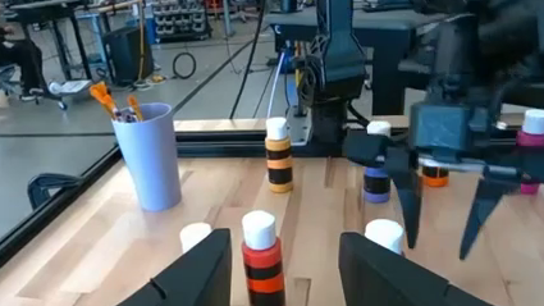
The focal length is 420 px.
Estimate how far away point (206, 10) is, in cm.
564.9
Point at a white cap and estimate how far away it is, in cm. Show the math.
Pixel: (257, 222)
Edge pixels: (257, 210), (261, 250)
Size in the image = √((261 - 257)² + (250 - 210)²) = 40 px
Real size ≈ 3.2 cm
Distance = focal length × real size / size in the image = 420 × 3.2 / 40 = 33.6 cm
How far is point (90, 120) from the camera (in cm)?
366.7
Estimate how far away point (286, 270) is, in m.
0.426
